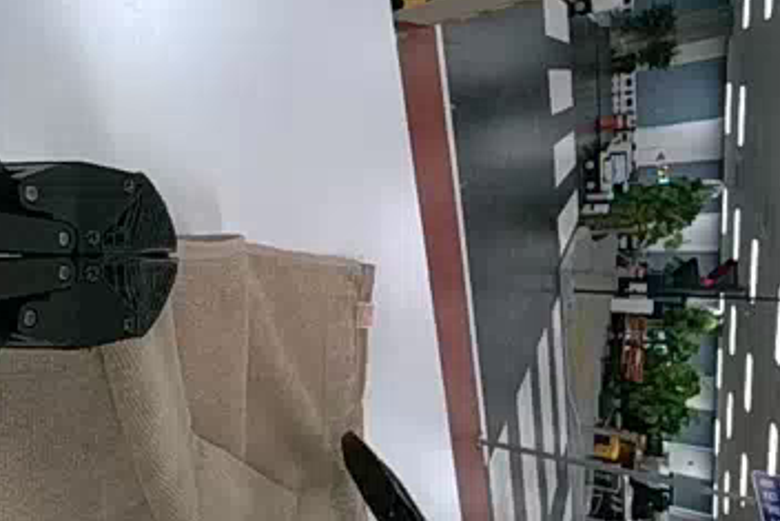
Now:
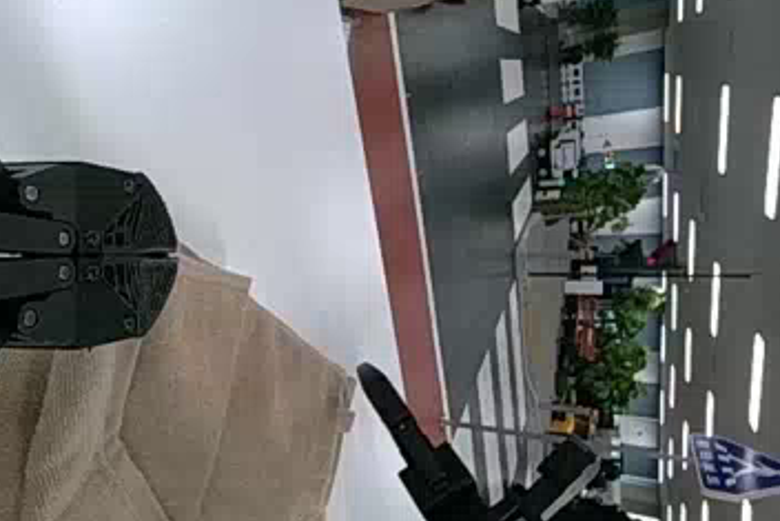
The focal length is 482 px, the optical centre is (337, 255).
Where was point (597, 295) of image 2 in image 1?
[646, 315]
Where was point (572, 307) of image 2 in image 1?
[619, 325]
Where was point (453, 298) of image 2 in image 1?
[493, 313]
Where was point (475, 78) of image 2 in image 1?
[521, 89]
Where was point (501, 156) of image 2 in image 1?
[547, 168]
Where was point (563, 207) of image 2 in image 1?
[612, 222]
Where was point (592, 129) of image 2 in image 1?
[645, 141]
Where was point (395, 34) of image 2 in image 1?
[441, 46]
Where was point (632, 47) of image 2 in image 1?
[690, 56]
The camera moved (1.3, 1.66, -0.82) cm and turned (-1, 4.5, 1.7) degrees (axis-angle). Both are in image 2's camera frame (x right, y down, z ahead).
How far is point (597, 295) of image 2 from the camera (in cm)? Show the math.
Match in image 1: (646, 315)
Lens distortion: small
Without the rotation = (646, 315) rotated by (1, -4.5, -1.7) degrees = (596, 296)
Parallax in x = 596 - 597 = -1 px, too small to triangulate
Depth ~ 1183.1 cm
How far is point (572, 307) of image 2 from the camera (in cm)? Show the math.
Match in image 1: (619, 325)
Lens distortion: small
Without the rotation = (619, 325) rotated by (1, -4.5, -1.7) degrees = (571, 306)
Parallax in x = 571 - 572 = -1 px, too small to triangulate
Depth ~ 1171.0 cm
